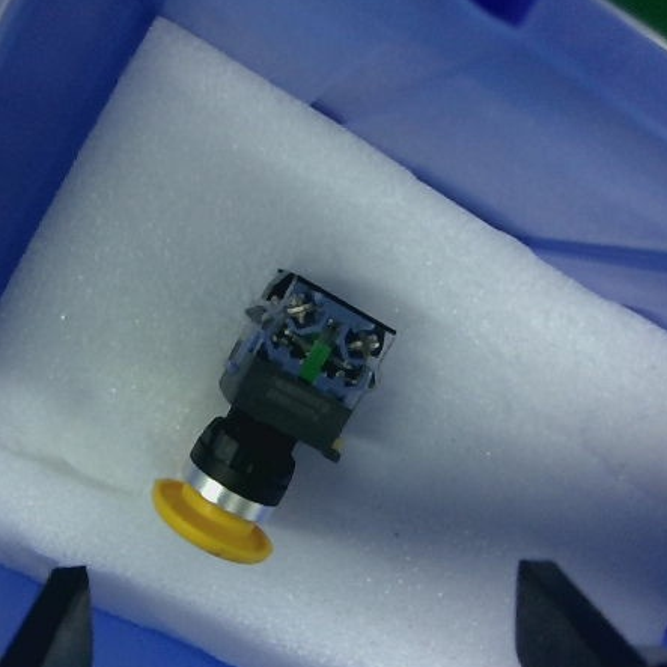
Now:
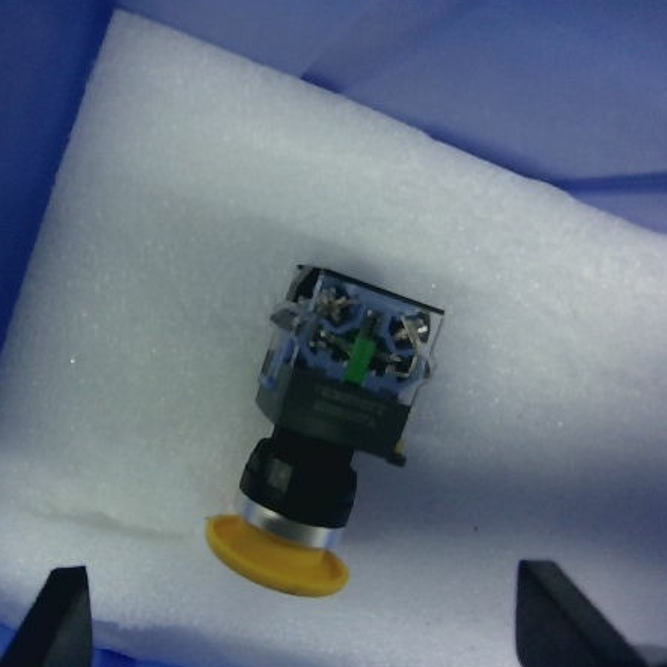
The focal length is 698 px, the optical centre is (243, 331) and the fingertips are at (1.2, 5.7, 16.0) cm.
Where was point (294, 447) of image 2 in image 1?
[243, 426]
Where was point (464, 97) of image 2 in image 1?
[445, 149]
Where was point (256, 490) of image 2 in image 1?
[204, 460]
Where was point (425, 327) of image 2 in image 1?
[378, 343]
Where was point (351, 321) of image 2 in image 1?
[313, 325]
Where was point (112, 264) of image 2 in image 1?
[113, 238]
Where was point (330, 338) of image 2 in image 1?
[292, 336]
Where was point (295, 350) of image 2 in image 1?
[260, 341]
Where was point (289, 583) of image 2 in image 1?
[219, 547]
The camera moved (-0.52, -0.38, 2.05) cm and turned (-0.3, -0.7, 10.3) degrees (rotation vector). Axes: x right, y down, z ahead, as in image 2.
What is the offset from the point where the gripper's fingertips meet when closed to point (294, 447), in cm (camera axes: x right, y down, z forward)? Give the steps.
Match in image 1: (243, 426)
Lens distortion: small
Corrected for the turn = (243, 426) rotated by (0.3, 0.7, -10.3) degrees = (268, 420)
Shift in y = 420 - 447 = -27 px
Pixels from centre = 420 - 331 = 89 px
Depth = (focal length · move down - pixels from centre · move ahead) / shift = (698 · (-0.38) - 89 · 2.05) / (-27) = (-265.24 - 182.45) / (-27) = -447.69 / (-27) = 16.6 cm
Right of the camera = (x - centre x) · depth / focal length = (294 - 243) · 16.6 / 698 = 1.2 cm
Down from the camera = (y - centre y) · depth / focal length = (447 - 331) · 16.6 / 698 = 2.8 cm
Offset = (right, down, depth) - fingertips = (1.2, 2.8, 16.6) - (1.2, 5.7, 16.0) = (0.0, -2.9, 0.6) cm
Between the fingers? no
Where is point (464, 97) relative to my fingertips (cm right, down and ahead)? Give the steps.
Match in image 1: (445, 149)
Lens distortion: small
Corrected for the turn = (445, 149) rotated by (0.3, 0.7, -10.3) degrees = (418, 110)
Shift in x = 418 - 464 = -46 px
Pixels from centre = 418 - 243 = 175 px
Depth = (focal length · move right - pixels from centre · move ahead) / shift = (698 · (-0.52) - 175 · 2.05) / (-46) = (-362.96 - 358.75) / (-46) = -721.71 / (-46) = 15.7 cm
Right of the camera = (x - centre x) · depth / focal length = (464 - 243) · 15.7 / 698 = 5.0 cm
Down from the camera = (y - centre y) · depth / focal length = (97 - 331) · 15.7 / 698 = -5.3 cm
Offset = (right, down, depth) - fingertips = (5.0, -5.3, 15.7) - (1.2, 5.7, 16.0) = (3.8, -11.0, -0.3) cm
Between the fingers? no
